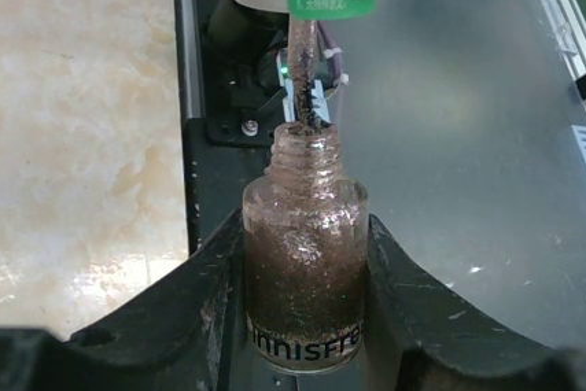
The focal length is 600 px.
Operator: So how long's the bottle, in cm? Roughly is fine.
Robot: 5 cm
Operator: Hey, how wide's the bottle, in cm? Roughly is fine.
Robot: 2 cm
